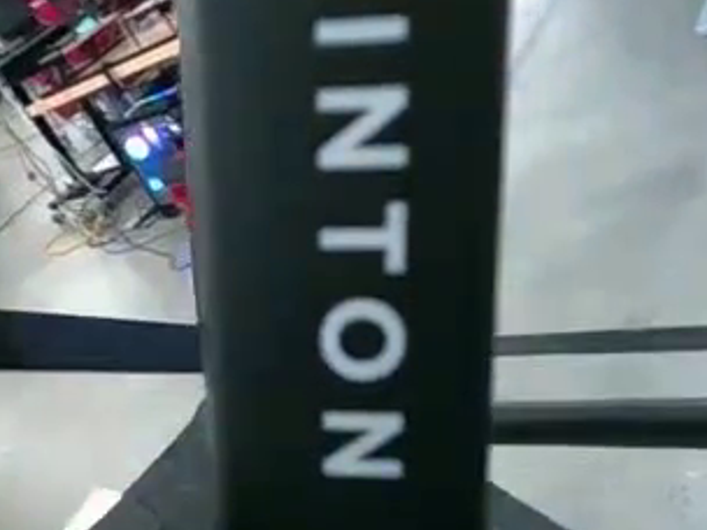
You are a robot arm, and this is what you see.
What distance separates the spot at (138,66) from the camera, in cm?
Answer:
Approx. 291.1 centimeters
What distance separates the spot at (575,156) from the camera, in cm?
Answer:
Approx. 233.7 centimeters
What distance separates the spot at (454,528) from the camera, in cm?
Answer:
Approx. 5.5 centimeters
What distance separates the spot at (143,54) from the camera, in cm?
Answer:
Approx. 292.5 centimeters
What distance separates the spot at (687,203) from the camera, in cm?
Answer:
Approx. 193.9 centimeters
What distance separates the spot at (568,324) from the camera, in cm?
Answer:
Approx. 177.7 centimeters
